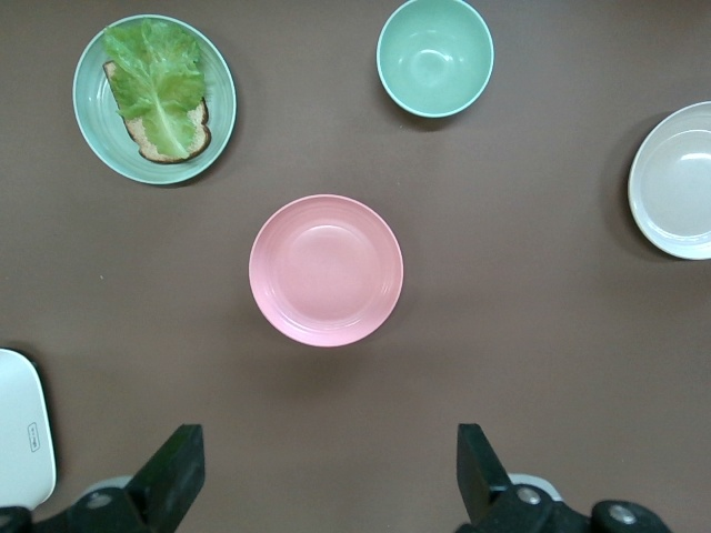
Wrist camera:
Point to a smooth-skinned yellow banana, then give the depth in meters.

not in view

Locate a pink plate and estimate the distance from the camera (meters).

x=324, y=270, 0.57 metres

